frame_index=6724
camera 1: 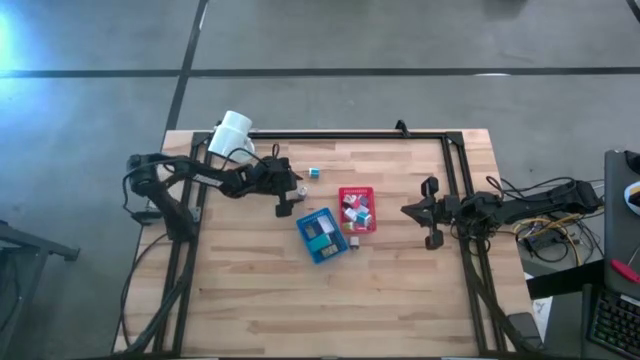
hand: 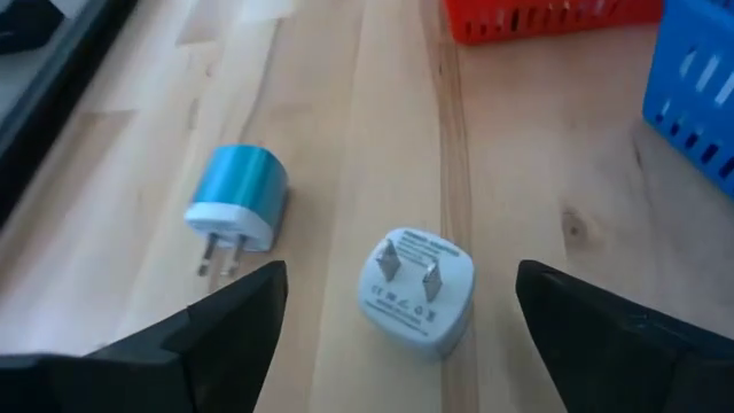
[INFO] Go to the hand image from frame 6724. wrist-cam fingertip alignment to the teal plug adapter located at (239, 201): 5.9 centimeters to the left / 1.2 centimeters up
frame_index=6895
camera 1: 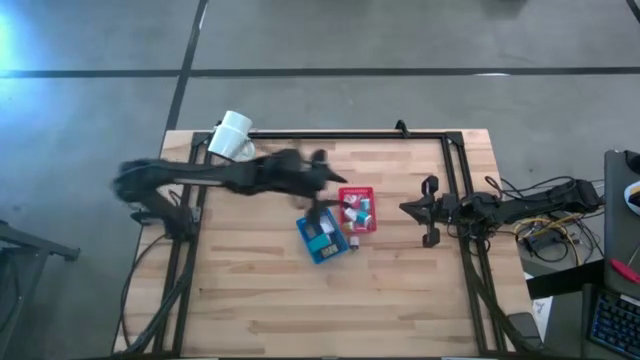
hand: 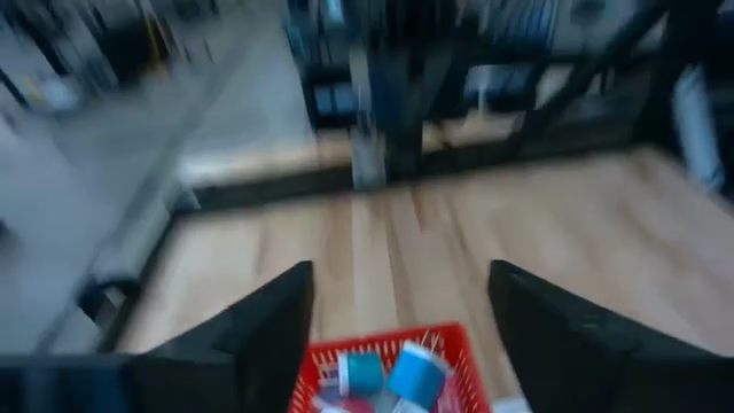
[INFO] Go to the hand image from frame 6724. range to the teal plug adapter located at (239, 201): 13.7 centimeters
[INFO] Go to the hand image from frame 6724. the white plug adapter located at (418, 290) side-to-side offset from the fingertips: 0.3 centimeters to the right
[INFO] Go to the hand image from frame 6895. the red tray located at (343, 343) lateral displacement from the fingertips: 3.3 centimeters to the left
